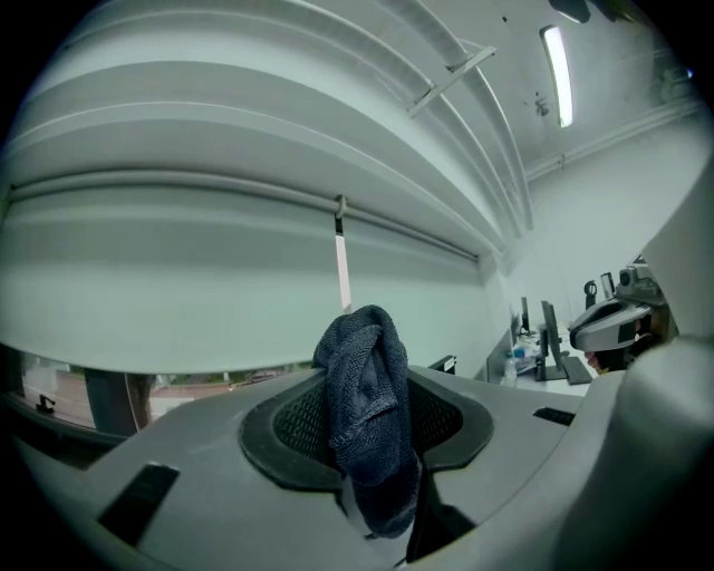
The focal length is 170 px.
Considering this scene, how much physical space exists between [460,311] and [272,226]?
1300mm

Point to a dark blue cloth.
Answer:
(368, 418)

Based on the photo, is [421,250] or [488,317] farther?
[488,317]

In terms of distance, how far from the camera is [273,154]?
0.42 meters

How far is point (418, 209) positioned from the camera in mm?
828

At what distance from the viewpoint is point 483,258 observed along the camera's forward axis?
5.486ft

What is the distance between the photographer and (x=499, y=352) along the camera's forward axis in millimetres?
760

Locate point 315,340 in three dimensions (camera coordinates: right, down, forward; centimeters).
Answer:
(-14.7, 18.0, 51.4)

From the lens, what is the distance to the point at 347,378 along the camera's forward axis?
8.2cm

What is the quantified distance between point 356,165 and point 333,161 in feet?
0.28

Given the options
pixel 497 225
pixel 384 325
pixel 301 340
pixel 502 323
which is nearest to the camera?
pixel 384 325

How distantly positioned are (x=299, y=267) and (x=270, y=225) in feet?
0.58

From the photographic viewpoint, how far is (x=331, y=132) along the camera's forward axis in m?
0.54

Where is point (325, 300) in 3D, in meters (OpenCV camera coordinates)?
(-0.124, 0.055, 0.574)

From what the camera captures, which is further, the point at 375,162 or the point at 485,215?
the point at 485,215

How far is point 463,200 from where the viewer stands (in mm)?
1064

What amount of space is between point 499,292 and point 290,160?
213.7 centimetres

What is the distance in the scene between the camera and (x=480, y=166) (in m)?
0.75
